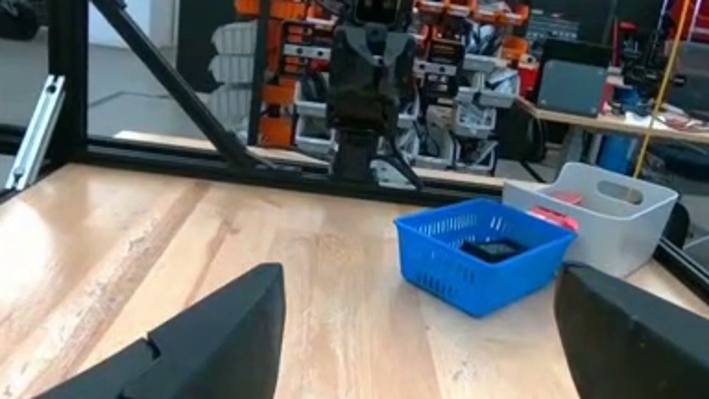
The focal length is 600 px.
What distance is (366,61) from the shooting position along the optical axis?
52.8 centimetres

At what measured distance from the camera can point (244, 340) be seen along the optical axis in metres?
0.082

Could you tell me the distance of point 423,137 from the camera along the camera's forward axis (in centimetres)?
248.1

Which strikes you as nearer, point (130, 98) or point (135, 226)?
point (135, 226)

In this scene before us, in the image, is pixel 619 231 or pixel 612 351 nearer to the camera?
pixel 612 351

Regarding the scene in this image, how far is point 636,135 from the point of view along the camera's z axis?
7.492 feet

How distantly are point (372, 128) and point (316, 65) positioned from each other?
165 mm

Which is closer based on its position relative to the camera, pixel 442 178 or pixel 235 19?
pixel 442 178

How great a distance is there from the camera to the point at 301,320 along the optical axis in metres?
0.467

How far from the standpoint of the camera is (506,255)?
1.860ft

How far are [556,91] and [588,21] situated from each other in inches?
115.19

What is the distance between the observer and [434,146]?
2449 millimetres

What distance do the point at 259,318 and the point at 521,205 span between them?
569 mm

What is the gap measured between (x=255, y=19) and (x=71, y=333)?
2.522 meters

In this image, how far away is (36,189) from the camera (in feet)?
2.122

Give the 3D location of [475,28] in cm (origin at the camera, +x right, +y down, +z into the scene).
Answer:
(47.1, -66.6, 230.0)

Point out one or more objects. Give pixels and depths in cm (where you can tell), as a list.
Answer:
- tray [455,272]: 50.6 cm
- box [621,211]

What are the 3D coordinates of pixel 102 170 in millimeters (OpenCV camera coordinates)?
(-309, -36, 733)
